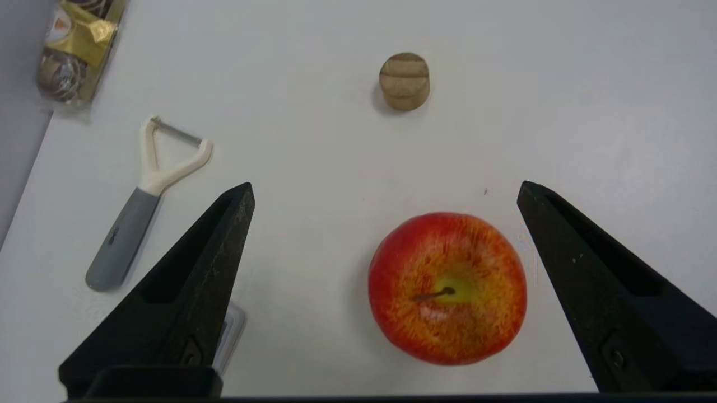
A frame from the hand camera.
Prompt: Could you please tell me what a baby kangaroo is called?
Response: A joey

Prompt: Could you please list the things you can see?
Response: Apple, peeler, small wooden piece, gold-and-clear package, partly hidden pale object, black gripper fingers

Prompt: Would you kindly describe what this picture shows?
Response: A gripper's two black fingers reach over a white surface holding a red and yellow apple, a grey-handled peeler, a small wooden piece and a package with gold on it.

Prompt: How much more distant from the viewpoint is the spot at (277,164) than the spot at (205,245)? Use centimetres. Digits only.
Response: 17.8

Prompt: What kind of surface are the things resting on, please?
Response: They are resting on a plain, smooth white surface.

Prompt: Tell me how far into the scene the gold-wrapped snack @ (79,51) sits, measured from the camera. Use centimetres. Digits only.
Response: 29.9

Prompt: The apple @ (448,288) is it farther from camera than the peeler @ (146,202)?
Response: no

